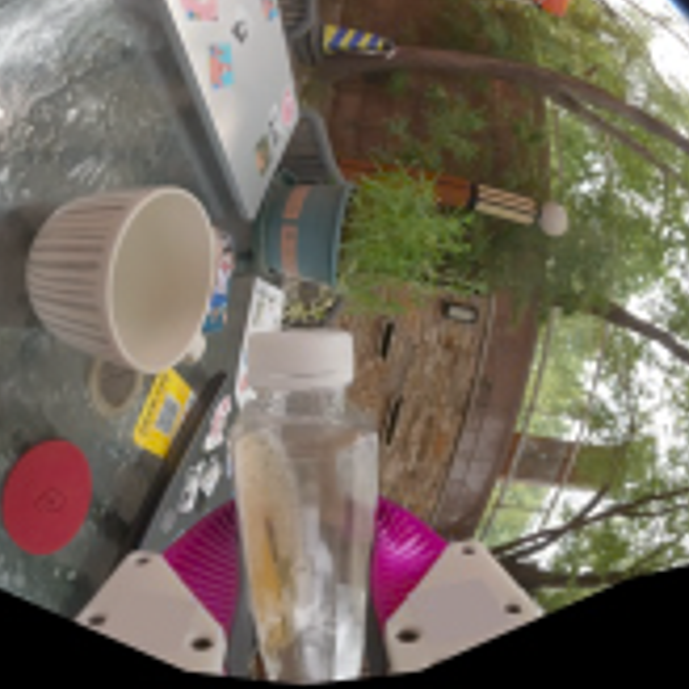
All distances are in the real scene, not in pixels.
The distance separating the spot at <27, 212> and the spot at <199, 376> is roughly 27.9 centimeters.
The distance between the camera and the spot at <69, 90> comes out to 12.2 centimeters.
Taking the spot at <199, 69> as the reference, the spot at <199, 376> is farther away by 16.5 centimeters.
